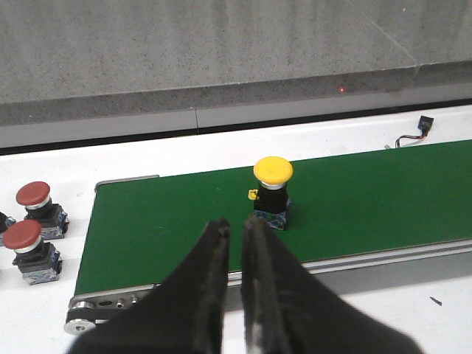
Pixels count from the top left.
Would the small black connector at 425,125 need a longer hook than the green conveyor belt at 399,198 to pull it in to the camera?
yes
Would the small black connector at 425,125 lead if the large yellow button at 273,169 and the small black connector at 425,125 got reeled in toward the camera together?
no
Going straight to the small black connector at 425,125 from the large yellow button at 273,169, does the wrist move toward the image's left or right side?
right
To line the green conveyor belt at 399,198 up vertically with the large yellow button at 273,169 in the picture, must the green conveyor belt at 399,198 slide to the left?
yes
